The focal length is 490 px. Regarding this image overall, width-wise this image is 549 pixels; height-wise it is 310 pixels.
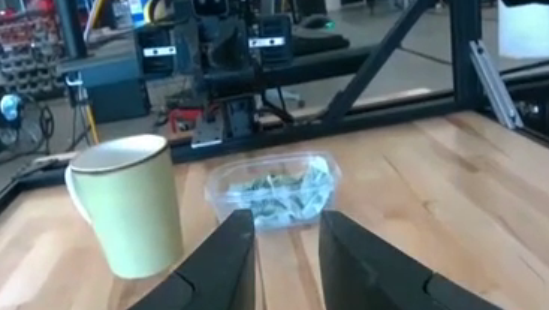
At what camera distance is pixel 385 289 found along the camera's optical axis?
2.85 inches

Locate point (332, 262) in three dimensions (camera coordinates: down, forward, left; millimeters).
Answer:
(21, 96, -11)

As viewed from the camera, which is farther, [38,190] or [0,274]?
[38,190]

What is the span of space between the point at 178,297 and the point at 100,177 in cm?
34.3

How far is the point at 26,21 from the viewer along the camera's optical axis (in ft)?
11.199

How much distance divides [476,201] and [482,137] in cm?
16.1

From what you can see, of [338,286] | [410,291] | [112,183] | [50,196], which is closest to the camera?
[410,291]

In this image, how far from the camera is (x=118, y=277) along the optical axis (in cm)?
42.0

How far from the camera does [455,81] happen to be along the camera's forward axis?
69.4 centimetres

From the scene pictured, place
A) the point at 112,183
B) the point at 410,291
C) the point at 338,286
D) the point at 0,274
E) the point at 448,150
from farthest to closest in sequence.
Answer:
the point at 448,150
the point at 0,274
the point at 112,183
the point at 338,286
the point at 410,291

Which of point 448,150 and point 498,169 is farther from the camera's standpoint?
point 448,150

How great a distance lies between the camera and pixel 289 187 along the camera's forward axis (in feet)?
1.526

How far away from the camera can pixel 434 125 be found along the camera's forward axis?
651 mm

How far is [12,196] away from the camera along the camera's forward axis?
62.6 centimetres

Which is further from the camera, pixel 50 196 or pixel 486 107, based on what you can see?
pixel 486 107

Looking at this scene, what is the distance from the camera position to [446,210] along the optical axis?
44.9cm

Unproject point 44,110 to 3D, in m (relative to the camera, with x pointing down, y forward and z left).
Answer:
(-0.329, 3.432, 1.689)

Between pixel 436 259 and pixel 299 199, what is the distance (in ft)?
0.440

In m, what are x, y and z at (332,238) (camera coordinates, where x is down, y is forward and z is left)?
(0.016, 0.095, -0.011)

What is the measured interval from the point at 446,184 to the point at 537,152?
0.384 feet

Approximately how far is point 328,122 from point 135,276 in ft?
1.212

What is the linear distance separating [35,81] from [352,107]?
3.439 metres

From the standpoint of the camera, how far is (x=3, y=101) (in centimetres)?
330.9
